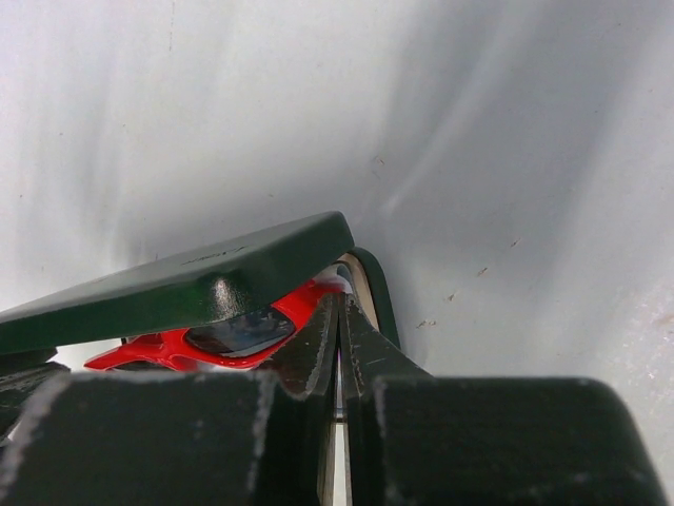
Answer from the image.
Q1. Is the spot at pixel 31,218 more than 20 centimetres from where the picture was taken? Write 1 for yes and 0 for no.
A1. 1

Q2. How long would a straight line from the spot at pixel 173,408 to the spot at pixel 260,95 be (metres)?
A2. 0.174 metres

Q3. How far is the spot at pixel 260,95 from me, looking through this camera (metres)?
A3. 0.184 metres

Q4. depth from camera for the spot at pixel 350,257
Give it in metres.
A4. 0.153 metres

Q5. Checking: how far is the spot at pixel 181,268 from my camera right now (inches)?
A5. 4.9 inches

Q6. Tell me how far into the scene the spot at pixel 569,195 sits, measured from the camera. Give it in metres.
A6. 0.129 metres

